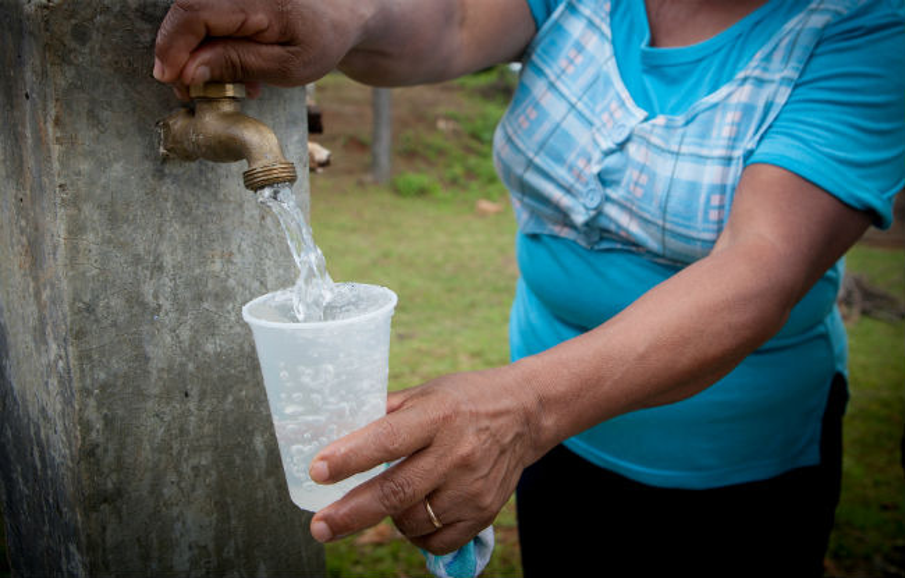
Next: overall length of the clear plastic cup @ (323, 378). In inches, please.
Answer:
Lengthwise, the clear plastic cup @ (323, 378) comes in at around 4.5 inches.
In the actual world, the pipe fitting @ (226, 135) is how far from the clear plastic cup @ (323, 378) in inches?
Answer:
The clear plastic cup @ (323, 378) lies at a distance from the pipe fitting @ (226, 135) of about 6.2 inches.
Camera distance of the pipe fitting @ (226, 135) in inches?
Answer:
The depth at the pipe fitting @ (226, 135) is 25.1 inches.
